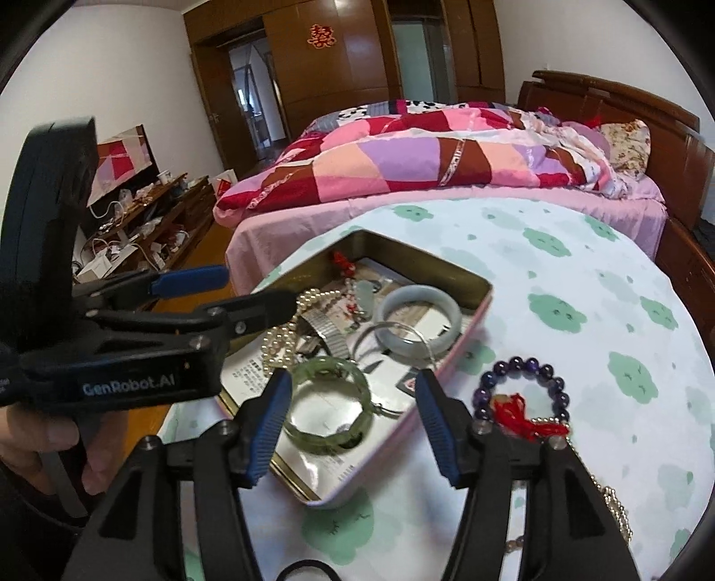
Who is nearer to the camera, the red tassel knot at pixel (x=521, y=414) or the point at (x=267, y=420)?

It's the point at (x=267, y=420).

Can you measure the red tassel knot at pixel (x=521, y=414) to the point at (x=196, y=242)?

Approximately 219.5 centimeters.

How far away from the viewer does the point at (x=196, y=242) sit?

Close to 183.7 centimeters.

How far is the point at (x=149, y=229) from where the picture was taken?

The depth is 135.3 centimeters.

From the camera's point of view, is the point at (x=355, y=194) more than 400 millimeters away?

Yes.

